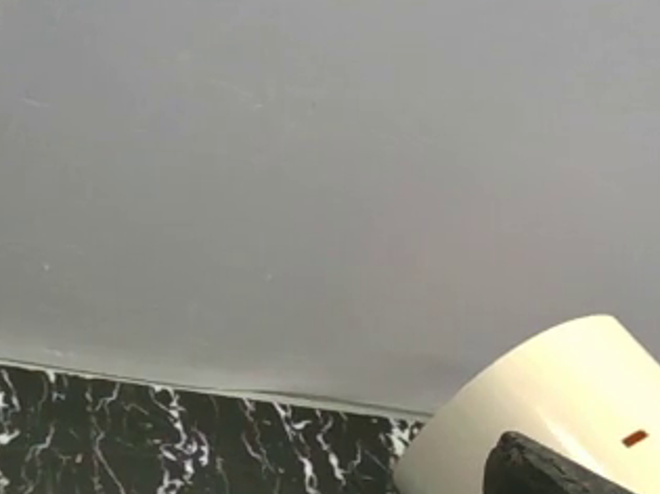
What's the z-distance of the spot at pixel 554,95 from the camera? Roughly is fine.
That's 30in.

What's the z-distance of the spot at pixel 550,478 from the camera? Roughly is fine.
That's 5in.

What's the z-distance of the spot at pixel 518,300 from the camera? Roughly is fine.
That's 36in.

